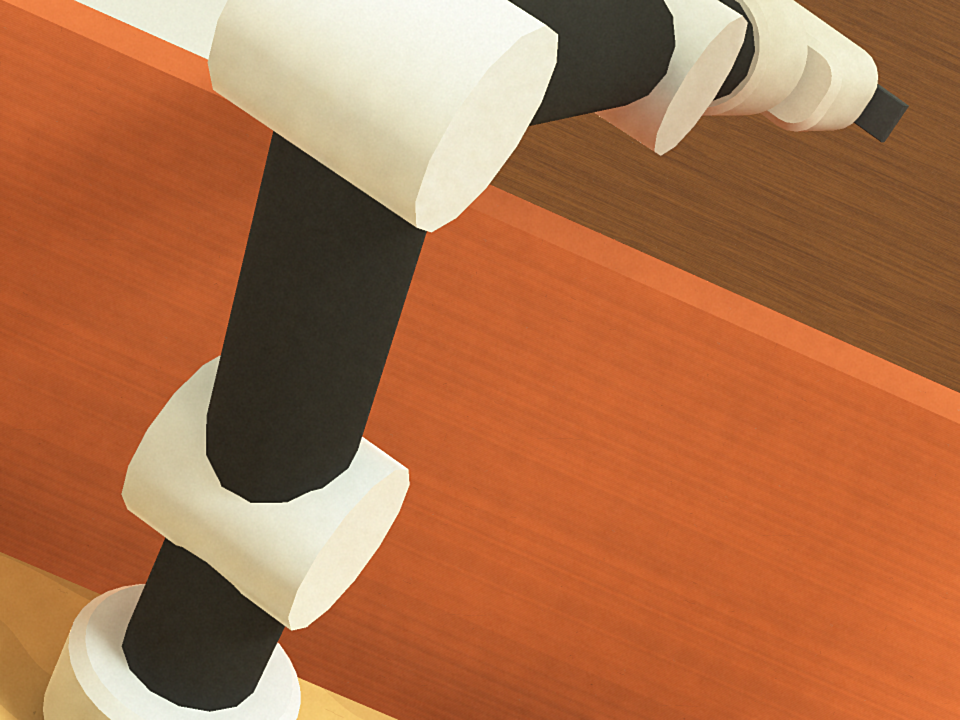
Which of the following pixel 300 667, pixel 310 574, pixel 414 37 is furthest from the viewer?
pixel 300 667

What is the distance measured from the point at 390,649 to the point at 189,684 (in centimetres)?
13.8

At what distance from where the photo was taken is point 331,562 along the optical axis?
2.130 ft

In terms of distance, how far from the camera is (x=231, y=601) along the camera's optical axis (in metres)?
0.661

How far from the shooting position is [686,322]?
723 mm

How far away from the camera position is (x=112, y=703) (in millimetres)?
675

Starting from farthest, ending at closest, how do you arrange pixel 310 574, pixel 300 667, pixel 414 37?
1. pixel 300 667
2. pixel 310 574
3. pixel 414 37

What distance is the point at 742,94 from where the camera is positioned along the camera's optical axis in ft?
2.846

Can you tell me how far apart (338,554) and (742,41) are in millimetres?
271

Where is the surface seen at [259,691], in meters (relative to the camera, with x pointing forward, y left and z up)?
(0.702, 0.068, -0.102)

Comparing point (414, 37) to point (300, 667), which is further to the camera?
point (300, 667)

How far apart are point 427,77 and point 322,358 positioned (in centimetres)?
10.4

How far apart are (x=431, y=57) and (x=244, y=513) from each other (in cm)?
17.5

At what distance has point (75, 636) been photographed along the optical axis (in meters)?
0.693

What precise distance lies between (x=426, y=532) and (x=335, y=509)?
147 mm

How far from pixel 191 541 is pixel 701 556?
0.195m

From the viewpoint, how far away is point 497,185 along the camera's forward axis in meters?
2.974

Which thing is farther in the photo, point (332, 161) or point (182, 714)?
point (182, 714)

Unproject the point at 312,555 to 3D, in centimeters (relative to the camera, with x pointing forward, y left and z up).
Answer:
(63.2, 4.6, -5.4)

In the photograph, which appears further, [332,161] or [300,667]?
[300,667]

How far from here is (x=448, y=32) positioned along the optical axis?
1.692 ft

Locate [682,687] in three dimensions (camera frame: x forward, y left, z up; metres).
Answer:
(0.795, -0.070, -0.114)

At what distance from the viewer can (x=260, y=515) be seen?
63.6cm
